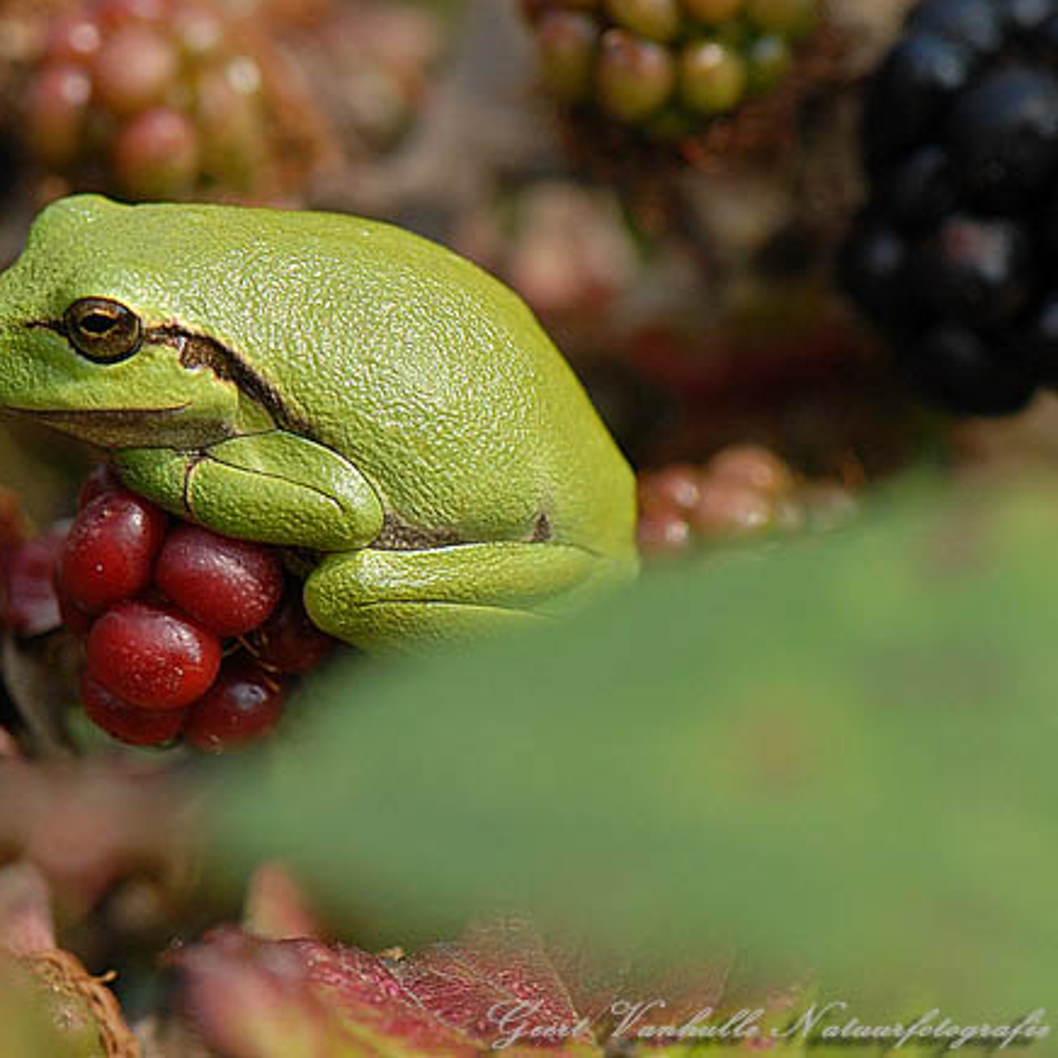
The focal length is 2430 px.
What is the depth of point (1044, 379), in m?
0.142
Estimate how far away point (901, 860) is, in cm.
6.8
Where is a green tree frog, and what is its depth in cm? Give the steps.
Location: (316, 406)
Opposite edges: (10, 270), (632, 547)
Size in pixels = √((632 − 10)² + (547 − 270)²) = 681 px
Actual size ≈ 3.3 cm
Distance = focal length × actual size / size in pixels = 2430 × 3.3 / 681 = 11.8 cm
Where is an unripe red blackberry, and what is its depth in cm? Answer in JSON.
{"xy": [144, 95], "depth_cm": 14.9}
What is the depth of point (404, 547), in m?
0.119
